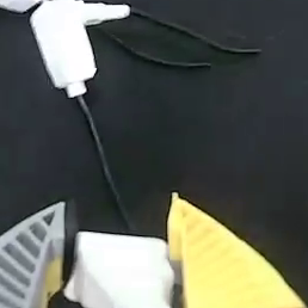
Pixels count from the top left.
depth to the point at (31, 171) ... 317 millimetres
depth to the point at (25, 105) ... 322 millimetres
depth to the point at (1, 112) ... 313 millimetres
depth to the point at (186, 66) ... 385 millimetres
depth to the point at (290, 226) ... 409 millimetres
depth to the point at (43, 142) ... 324 millimetres
